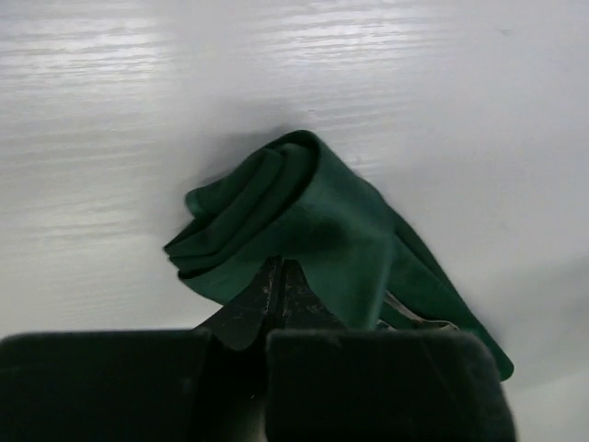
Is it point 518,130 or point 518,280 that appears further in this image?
point 518,280

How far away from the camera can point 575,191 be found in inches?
8.49

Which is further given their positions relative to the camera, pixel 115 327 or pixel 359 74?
pixel 115 327

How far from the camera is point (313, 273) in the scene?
17.1cm

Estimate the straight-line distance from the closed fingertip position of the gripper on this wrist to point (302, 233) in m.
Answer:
0.017

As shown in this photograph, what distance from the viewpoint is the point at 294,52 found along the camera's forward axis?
14.6 cm

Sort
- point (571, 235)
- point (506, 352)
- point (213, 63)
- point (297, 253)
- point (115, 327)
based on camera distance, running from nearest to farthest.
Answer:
point (213, 63) → point (297, 253) → point (115, 327) → point (571, 235) → point (506, 352)

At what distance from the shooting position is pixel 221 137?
155 millimetres

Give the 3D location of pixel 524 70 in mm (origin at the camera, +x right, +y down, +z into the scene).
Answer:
(110, -75, 172)

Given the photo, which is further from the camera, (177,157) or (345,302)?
(345,302)

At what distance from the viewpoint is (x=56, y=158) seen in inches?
5.66

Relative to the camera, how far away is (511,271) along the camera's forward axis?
0.235 metres

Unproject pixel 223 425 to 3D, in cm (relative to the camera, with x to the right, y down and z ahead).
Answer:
(-1.0, 2.7, 4.7)

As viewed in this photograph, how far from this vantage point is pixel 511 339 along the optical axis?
270mm

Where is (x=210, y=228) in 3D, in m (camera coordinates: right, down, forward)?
(-0.038, 0.001, 0.158)

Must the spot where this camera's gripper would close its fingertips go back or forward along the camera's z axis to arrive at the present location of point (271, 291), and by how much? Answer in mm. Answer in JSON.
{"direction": "back", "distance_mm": 45}

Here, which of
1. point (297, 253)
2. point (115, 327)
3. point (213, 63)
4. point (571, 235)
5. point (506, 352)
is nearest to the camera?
point (213, 63)

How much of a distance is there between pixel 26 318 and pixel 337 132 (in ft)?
0.569

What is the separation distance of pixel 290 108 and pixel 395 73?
5.0cm

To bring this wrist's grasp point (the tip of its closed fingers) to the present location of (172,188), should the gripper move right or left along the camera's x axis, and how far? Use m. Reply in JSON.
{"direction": "left", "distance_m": 0.050}

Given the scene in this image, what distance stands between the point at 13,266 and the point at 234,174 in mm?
108

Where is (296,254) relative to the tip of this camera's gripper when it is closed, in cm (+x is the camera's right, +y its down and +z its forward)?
(0.6, -0.3, 1.4)

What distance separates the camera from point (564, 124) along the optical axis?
0.629 ft

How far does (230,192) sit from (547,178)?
7.12 inches

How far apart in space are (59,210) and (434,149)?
0.177 metres

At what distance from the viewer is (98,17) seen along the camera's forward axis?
126mm

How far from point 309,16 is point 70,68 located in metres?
0.092
